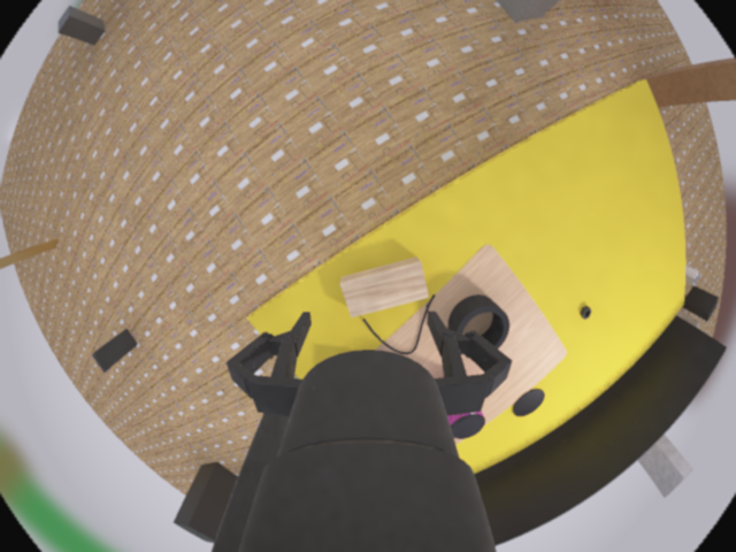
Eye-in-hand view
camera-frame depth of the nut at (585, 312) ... 43 centimeters
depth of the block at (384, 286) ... 39 centimeters
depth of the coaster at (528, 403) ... 51 centimeters
